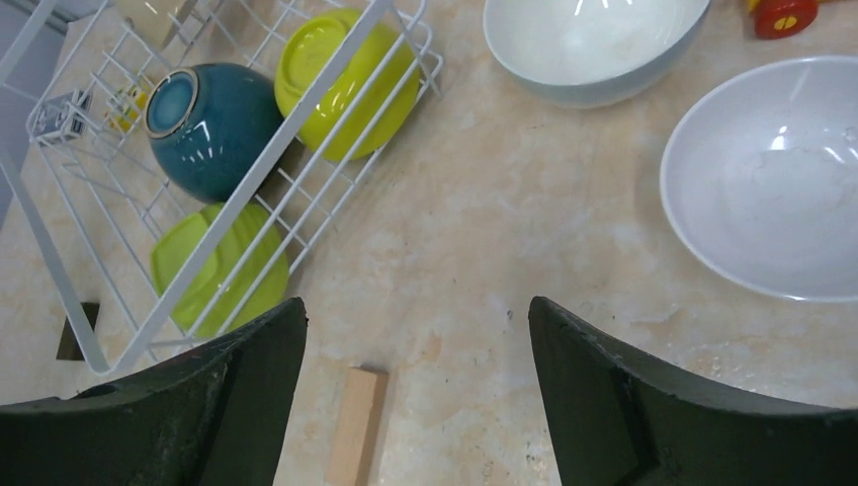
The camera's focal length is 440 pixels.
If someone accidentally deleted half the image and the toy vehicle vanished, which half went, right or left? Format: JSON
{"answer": "right"}
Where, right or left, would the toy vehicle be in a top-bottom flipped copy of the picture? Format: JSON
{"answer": "right"}
